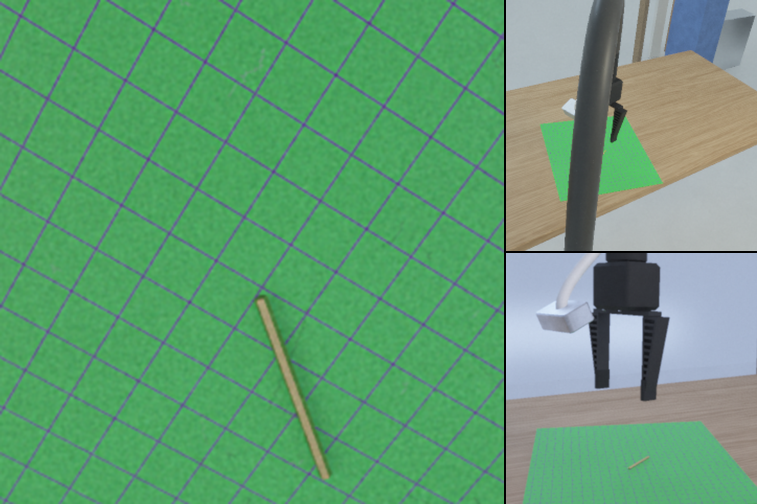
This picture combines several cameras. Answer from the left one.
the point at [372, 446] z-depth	23 centimeters.
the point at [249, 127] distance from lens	20 centimeters.
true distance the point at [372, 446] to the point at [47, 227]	10 centimeters.
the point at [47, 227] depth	21 centimeters.
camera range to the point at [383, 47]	19 centimeters.
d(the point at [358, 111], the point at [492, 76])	3 centimeters.
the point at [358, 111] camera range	20 centimeters.
